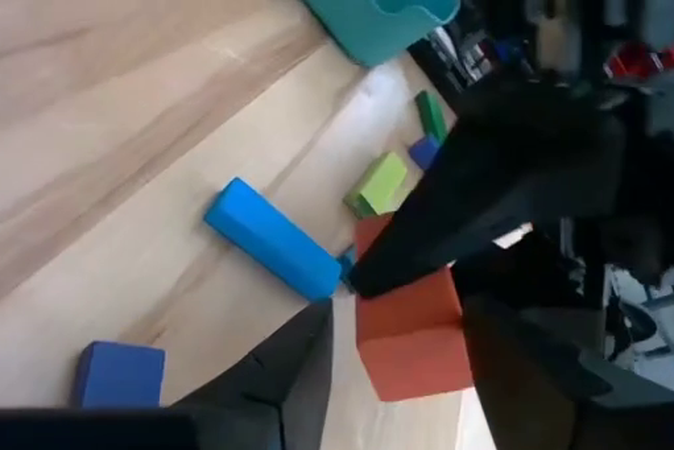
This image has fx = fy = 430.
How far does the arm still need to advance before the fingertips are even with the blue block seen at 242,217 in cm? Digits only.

10.1

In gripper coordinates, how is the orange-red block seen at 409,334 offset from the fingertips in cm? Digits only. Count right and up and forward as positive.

+0.5, -0.8, +0.2

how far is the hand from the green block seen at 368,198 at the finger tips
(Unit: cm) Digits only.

18.7

